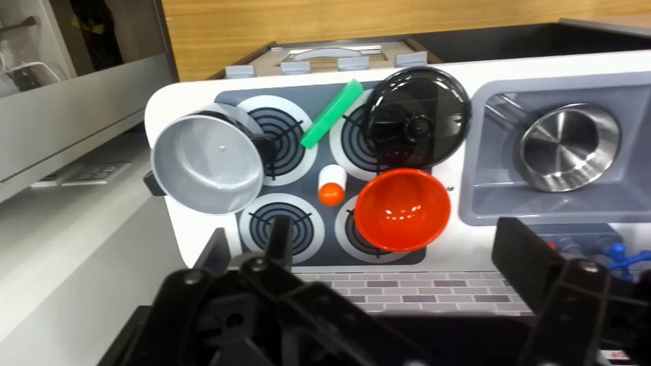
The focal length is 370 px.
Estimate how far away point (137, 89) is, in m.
0.968
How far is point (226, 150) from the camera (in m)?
0.471
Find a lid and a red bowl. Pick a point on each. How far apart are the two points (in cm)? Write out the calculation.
Lid: at (402, 112), depth ≈ 42.2 cm
Red bowl: at (402, 210), depth ≈ 46.3 cm
Offset in the image plane ≈ 11.4 cm
Depth offset = 46.3 - 42.2 = 4.1 cm
Total distance = sqrt(offset in the image plane^2 + depth offset^2) = sqrt(11.4^2 + 4.1^2) = 12.1 cm
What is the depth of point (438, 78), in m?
0.403
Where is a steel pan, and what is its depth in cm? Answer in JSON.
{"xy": [569, 147], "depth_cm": 49.4}
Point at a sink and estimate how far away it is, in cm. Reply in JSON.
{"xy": [539, 208], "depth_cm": 50.0}
